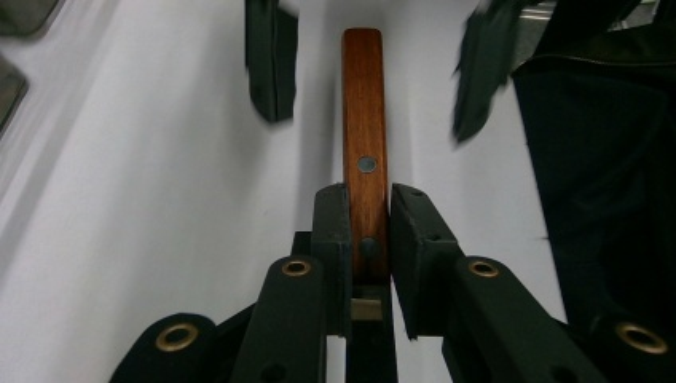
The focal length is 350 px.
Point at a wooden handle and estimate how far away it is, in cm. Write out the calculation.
Location: (364, 147)
Endpoints: (343, 156), (384, 156)
Size in the image = 384 - 343 = 41 px
Physical size ≈ 1.2 cm
Distance = focal length × physical size / size in the image = 350 × 1.2 / 41 = 10.2 cm
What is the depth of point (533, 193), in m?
0.168
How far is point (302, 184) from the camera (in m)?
0.165
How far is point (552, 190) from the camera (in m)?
0.240
